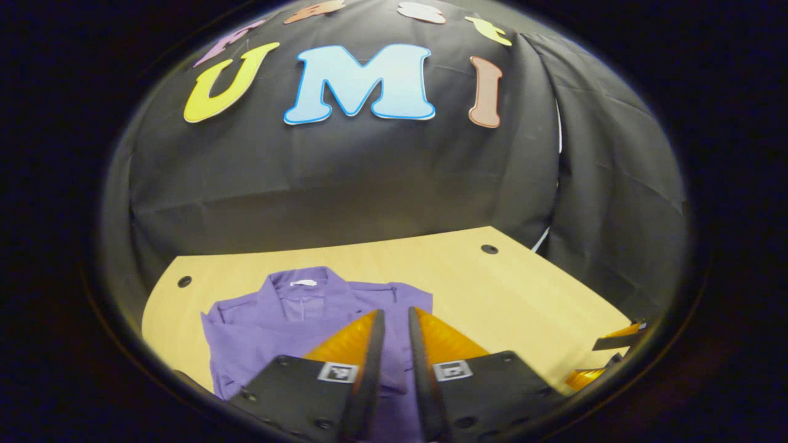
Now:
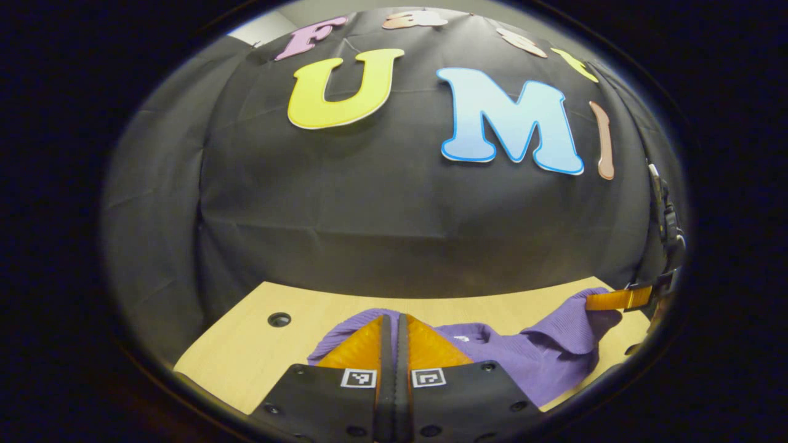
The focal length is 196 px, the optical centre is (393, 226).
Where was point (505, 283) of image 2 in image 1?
[363, 230]
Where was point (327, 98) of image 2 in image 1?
[210, 95]
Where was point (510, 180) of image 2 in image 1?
[348, 132]
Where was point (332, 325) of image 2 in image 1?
[215, 277]
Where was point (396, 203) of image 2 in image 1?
[250, 168]
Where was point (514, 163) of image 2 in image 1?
[350, 117]
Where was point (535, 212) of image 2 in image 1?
[377, 158]
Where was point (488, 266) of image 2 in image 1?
[337, 213]
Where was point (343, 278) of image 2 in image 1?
[227, 240]
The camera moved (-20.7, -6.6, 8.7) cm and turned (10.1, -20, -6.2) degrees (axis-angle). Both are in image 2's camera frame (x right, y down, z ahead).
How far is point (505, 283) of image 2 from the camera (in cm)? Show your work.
In image 1: (363, 230)
Lens distortion: too large to triangulate
Depth by eye ≈ 45.8 cm
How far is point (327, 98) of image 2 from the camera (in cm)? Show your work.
In image 1: (210, 95)
Lens distortion: too large to triangulate
Depth by eye ≈ 40.0 cm
